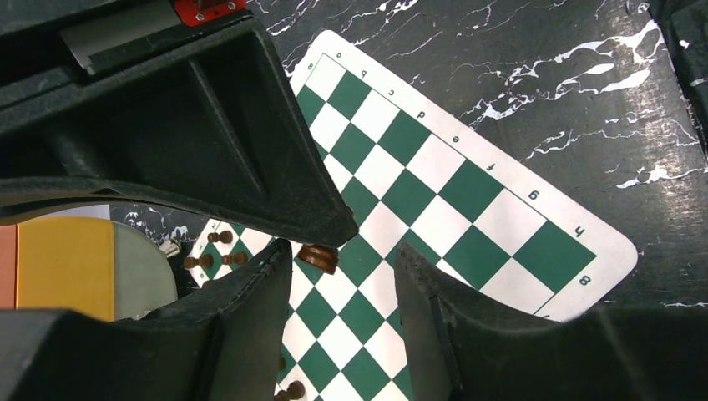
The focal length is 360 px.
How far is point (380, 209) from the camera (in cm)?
32.4
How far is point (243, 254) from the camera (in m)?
0.408
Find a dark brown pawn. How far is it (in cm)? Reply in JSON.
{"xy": [318, 255], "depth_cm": 13.8}
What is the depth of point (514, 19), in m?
0.273
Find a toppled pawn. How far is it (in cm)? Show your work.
Pixel: (204, 261)
Edges: (184, 261), (213, 261)
Apparent span = 213 - 184 = 29 px
Actual span ≈ 3.2 cm
Distance = focal length × actual span / apparent span = 360 × 3.2 / 29 = 39.7 cm
